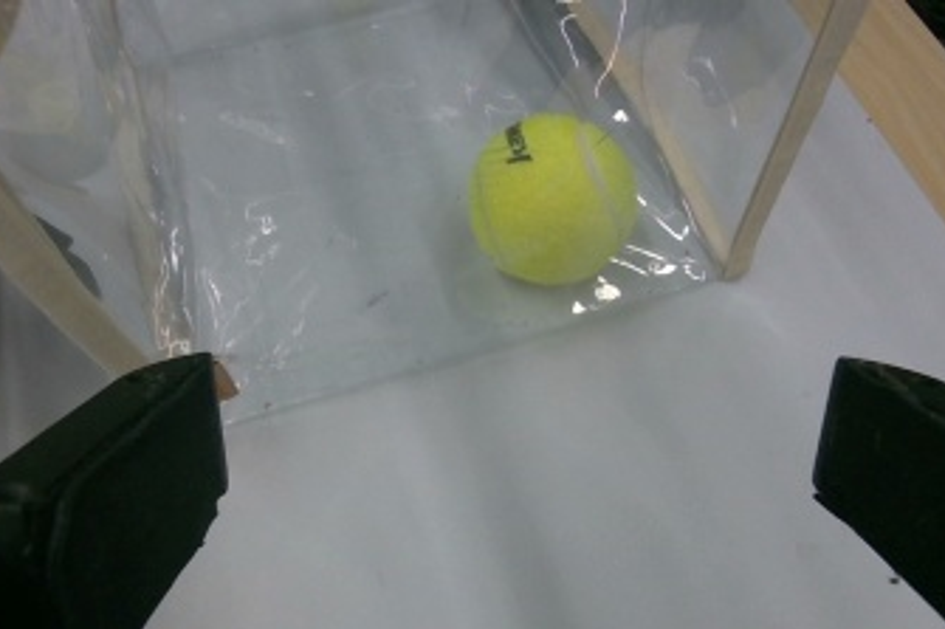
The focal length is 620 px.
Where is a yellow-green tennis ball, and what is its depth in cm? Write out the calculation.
Position in the image: (554, 198)
Edge pixels: (554, 114), (554, 283)
Apparent span = 283 - 114 = 169 px
Real span ≈ 6.4 cm
Distance = focal length · real span / apparent span = 620 · 6.4 / 169 = 23.5 cm
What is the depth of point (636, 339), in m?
0.26
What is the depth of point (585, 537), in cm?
23.2
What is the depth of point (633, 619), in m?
0.22
